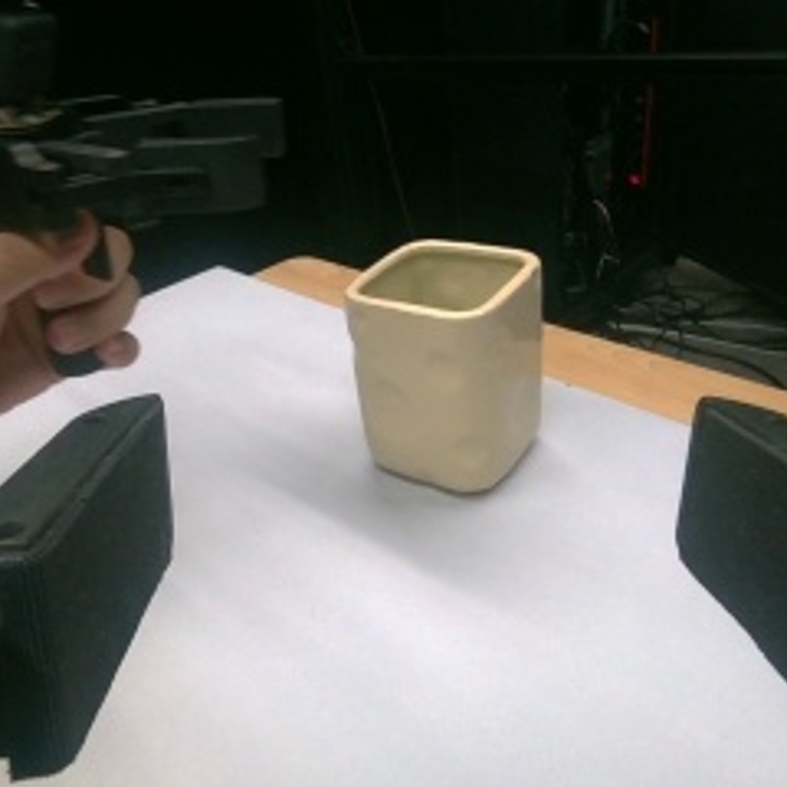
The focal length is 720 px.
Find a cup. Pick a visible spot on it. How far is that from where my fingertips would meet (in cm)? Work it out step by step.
Where the fingertips would meet: pixel (403, 434), depth ≈ 11.2 cm
Cup: pixel (450, 362), depth ≈ 32.6 cm
Ahead = object depth - fingertip depth = 32.6 - 11.2 = 21.4 cm
Right of the fingertips ≈ 3.9 cm
Down from the fingertips ≈ -2.0 cm
Total distance = sqrt(ahead^2 + right^2 + down^2) = sqrt(21.4^2 + 3.9^2 + (-2.0)^2) = 21.8 cm
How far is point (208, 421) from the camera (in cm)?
47.0
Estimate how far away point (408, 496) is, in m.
0.381
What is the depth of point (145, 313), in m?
0.640
